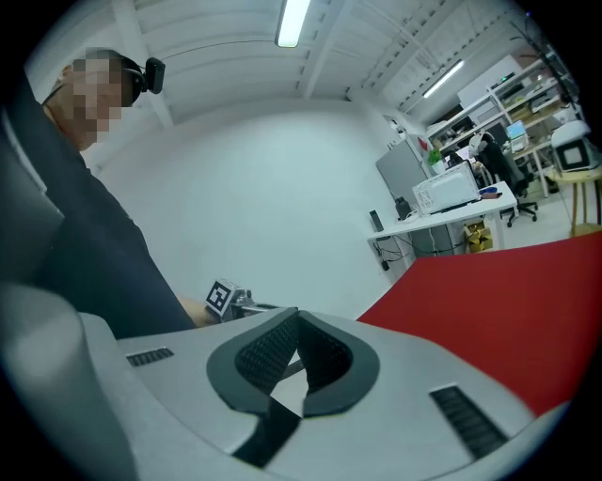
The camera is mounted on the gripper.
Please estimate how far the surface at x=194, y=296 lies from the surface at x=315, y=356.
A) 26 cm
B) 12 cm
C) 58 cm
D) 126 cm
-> D
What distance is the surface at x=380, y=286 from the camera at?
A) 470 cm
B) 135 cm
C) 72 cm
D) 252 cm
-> B
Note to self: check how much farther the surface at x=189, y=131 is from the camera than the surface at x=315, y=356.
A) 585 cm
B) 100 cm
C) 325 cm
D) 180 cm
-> B
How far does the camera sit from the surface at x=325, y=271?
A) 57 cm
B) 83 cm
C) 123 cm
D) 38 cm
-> C
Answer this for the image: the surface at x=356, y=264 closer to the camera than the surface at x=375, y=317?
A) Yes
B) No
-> B
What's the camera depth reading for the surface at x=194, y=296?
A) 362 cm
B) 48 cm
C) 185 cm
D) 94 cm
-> D
